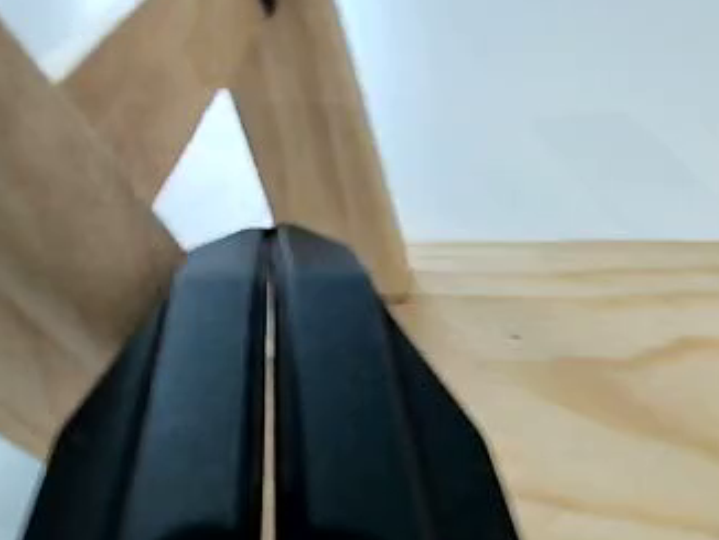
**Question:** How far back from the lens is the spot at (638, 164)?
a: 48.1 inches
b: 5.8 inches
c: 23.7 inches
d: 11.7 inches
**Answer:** d: 11.7 inches

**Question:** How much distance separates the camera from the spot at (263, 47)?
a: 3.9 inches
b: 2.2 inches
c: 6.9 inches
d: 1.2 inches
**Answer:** c: 6.9 inches

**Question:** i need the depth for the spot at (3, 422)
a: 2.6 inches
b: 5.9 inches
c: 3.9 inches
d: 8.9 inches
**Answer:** c: 3.9 inches

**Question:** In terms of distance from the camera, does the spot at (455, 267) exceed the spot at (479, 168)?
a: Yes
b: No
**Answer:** b: No

